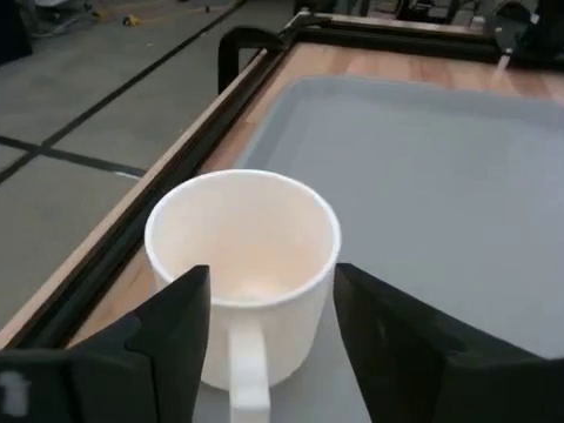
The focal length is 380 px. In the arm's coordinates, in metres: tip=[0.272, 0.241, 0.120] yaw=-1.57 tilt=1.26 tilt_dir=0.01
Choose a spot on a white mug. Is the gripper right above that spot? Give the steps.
White mug: pixel (244, 259)
Spot straight below the gripper: (274, 366)
Offset right in the picture ≈ -0.011 m
Offset up in the picture ≈ 0.087 m
Picture right, in the arm's axes = (cos(yaw), sin(yaw)) = (cos(-1.57), sin(-1.57)) = (0.001, -1.000)
Picture up, in the arm's axes = (-sin(yaw), cos(yaw)) = (1.000, 0.001)
Move = offset right · picture right + offset up · picture up = -0.011 · (0.001, -1.000) + 0.087 · (1.000, 0.001) = (0.087, 0.011) m
Target = tip + move = (0.272, 0.241) + (0.087, 0.011) = (0.359, 0.252) m
Length of the move = √(0.087² + 0.011²) = 0.088 m
Lined up (within 0.02 m)? 0.088 ≥ 0.02, so no
